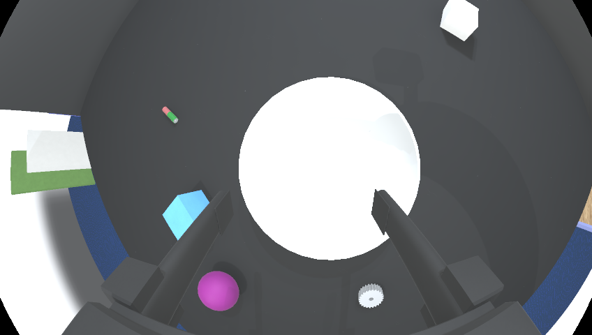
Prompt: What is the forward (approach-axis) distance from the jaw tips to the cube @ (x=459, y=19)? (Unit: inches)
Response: ~3.6 in

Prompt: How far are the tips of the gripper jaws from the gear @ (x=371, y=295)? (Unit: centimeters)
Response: ~20.0 cm

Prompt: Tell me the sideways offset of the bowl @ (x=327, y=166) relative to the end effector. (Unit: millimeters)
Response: 30 mm to the right

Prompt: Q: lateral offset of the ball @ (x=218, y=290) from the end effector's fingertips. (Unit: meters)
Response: 0.116 m to the left

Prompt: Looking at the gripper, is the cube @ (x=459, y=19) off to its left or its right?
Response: Right

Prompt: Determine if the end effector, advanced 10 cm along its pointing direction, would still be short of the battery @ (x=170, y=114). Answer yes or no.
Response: Yes

